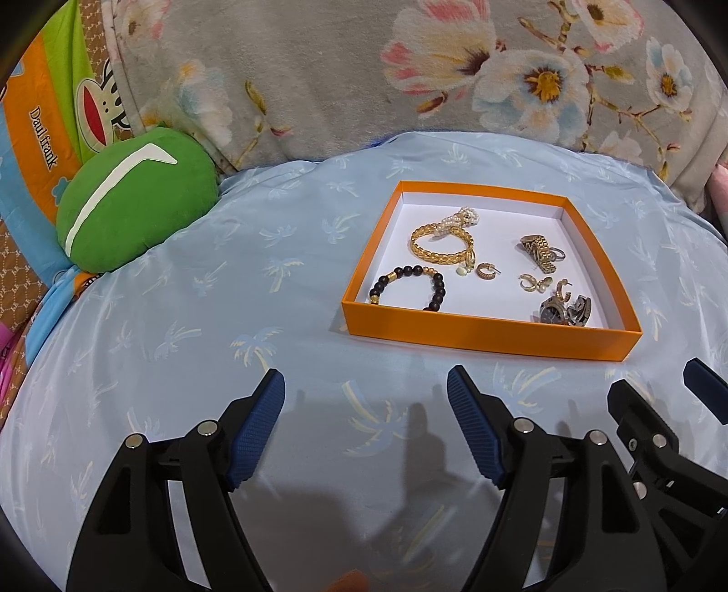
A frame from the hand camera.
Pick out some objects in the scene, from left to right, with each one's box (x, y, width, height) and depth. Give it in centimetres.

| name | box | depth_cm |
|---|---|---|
| orange box | [342, 181, 300, 180] | 18.5 |
| black bead bracelet | [369, 265, 77, 46] | 20.2 |
| gold bracelet | [410, 224, 65, 41] | 23.3 |
| gold earring | [456, 248, 19, 28] | 22.6 |

